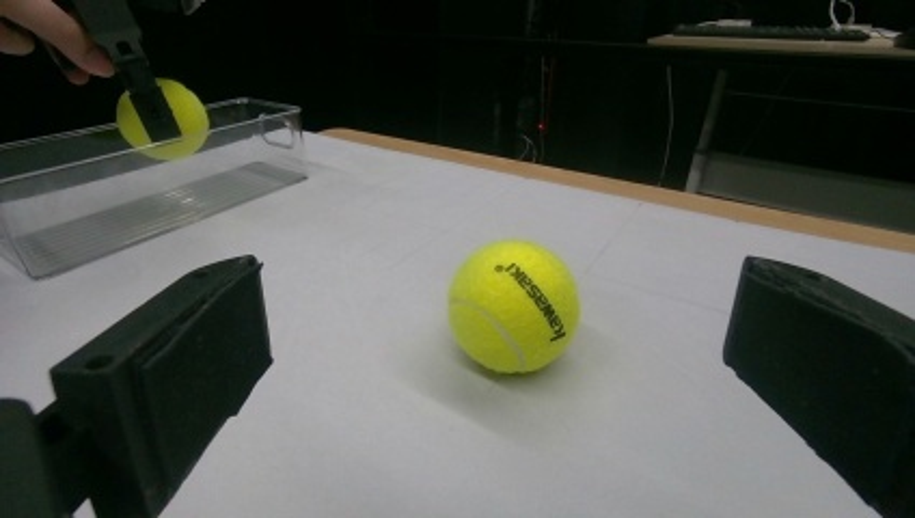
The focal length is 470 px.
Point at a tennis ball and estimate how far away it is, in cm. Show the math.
Position in the image: (512, 294)
Opposite edges: (514, 240), (514, 372)
Size in pixels = 372 - 240 = 132 px
True size: about 6.2 cm
Distance = focal length * true size / size in pixels = 470 * 6.2 / 132 = 22.1 cm
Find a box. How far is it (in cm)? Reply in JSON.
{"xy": [93, 197], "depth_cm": 33.7}
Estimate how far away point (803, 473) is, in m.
0.191
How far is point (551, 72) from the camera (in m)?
1.802
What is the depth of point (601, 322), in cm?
27.9
